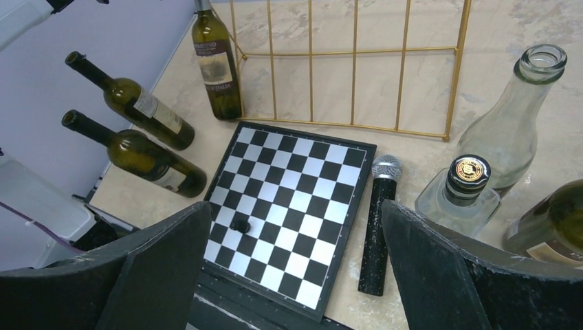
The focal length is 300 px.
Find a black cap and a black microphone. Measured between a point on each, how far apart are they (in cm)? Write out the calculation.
Black cap: pixel (468, 174), depth ≈ 23.3 cm
Black microphone: pixel (385, 164), depth ≈ 49.5 cm
Difference in the image plane ≈ 1.7 cm
Depth difference = 49.5 − 23.3 = 26.2 cm
Straight-line distance = √(difference in the image plane² + depth difference²) = √(1.7² + 26.2²) = 26.3 cm
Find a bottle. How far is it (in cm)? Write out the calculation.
Pixel: (130, 100)
Edges: (119, 113), (139, 84)
Size in the image = √((139 − 119)² + (113 − 84)²) = 35 px
True size ≈ 7.0 cm
Distance from the camera = focal length × true size ÷ size in the image = 300 × 7.0 ÷ 35 = 60.0 cm
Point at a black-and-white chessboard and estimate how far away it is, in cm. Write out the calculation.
Pixel: (288, 182)
Edges: (253, 290), (303, 132)
Size in the image = √((303 − 253)² + (290 − 132)²) = 166 px
True size ≈ 31.2 cm
Distance from the camera = focal length × true size ÷ size in the image = 300 × 31.2 ÷ 166 = 56.4 cm
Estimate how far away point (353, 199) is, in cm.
52.0
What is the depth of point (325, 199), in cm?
53.8
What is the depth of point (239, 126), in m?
0.674
